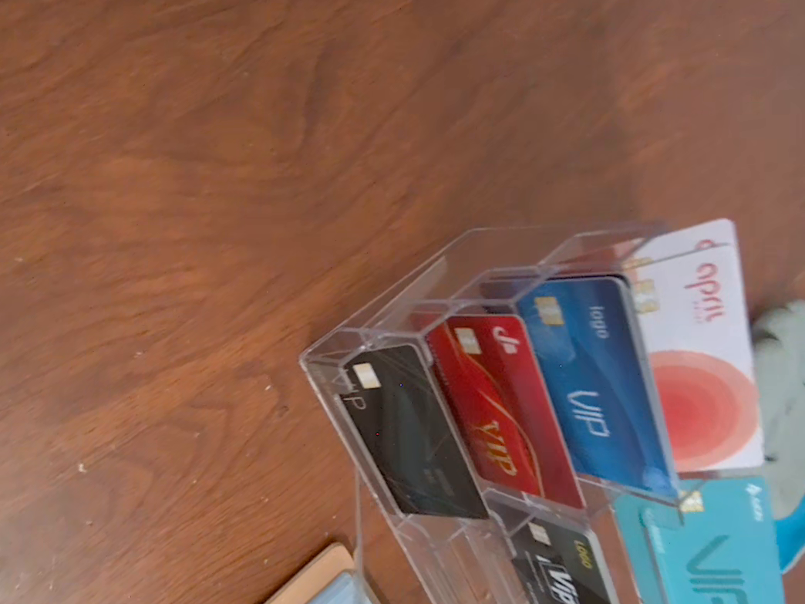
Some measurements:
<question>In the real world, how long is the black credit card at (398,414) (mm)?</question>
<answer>83 millimetres</answer>
